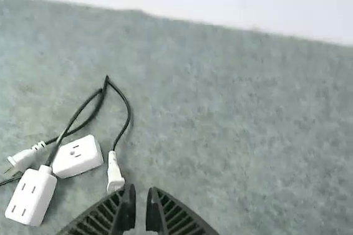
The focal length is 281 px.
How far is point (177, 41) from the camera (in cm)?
41.9
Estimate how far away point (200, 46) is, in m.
0.41
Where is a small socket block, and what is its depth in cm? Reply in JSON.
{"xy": [77, 156], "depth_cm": 28.6}
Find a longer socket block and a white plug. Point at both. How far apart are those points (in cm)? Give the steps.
Longer socket block: pixel (30, 195), depth ≈ 26.2 cm
White plug: pixel (114, 176), depth ≈ 26.9 cm
Gap across the image ≈ 7.8 cm
Depth gap = 26.9 − 26.2 = 0.7 cm
Total distance = √(gap across the image² + depth gap²) = √(7.8² + 0.7²) = 7.8 cm
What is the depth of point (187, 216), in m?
0.11
